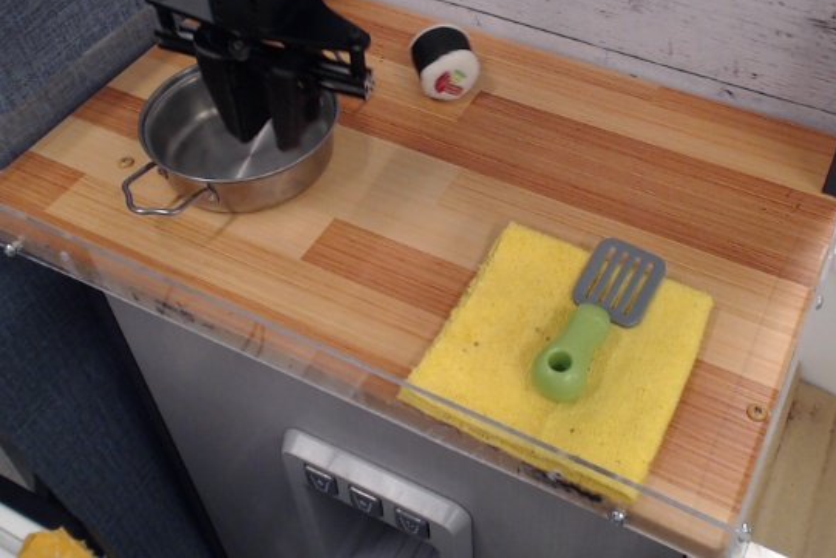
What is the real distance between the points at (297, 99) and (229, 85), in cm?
3.5
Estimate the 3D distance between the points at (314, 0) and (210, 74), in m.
0.06
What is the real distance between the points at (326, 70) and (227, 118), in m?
0.06
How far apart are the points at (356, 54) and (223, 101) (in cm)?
7.1
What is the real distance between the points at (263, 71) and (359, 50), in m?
0.05
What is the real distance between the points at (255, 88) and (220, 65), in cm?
3.4
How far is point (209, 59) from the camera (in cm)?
39.4
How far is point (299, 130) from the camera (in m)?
0.41
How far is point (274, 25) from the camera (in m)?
0.37
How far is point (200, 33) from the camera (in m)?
0.41
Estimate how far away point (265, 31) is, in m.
0.38
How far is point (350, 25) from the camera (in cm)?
38.2
